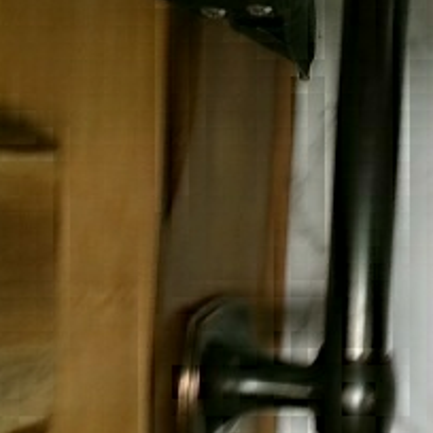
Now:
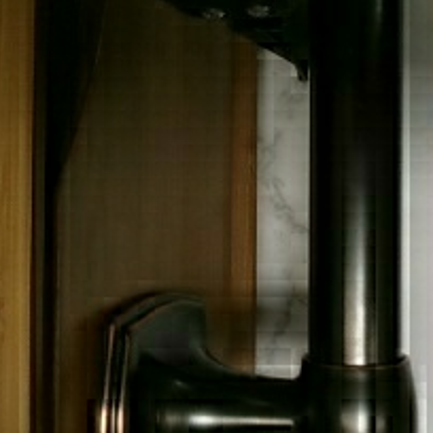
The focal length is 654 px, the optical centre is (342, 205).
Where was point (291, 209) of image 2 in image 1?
[313, 234]
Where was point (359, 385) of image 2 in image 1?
[356, 369]
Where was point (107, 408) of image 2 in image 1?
[189, 370]
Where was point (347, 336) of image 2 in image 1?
[349, 330]
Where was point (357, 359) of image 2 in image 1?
[355, 348]
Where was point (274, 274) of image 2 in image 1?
[298, 286]
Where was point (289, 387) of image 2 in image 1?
[308, 368]
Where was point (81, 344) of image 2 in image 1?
[173, 328]
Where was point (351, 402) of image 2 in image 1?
[350, 380]
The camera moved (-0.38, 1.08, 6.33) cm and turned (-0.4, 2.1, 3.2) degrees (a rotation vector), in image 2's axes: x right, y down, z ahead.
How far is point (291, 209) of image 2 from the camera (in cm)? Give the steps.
Match in image 1: (313, 234)
Lens distortion: small
Without the rotation = (313, 234) rotated by (0.4, -2.1, -3.2) degrees = (290, 232)
Shift in y = 232 - 209 = 23 px
Pixels from centre = 232 - 205 = 27 px
Depth = (focal length · move down - pixels from centre · move ahead) / shift = (654 · 1.08 - 27 · 6.33) / 23 = (706.32 - 170.91) / 23 = 535.41 / 23 = 23.3 cm
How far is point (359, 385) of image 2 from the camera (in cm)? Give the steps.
Match in image 1: (356, 369)
Lens distortion: small
Without the rotation = (356, 369) rotated by (0.4, -2.1, -3.2) degrees = (341, 364)
Shift in y = 364 - 385 = -21 px
Pixels from centre = 364 - 205 = 159 px
Depth = (focal length · move down - pixels from centre · move ahead) / shift = (654 · 1.08 - 159 · 6.33) / (-21) = (706.32 - 1006.47) / (-21) = -300.15 / (-21) = 14.3 cm
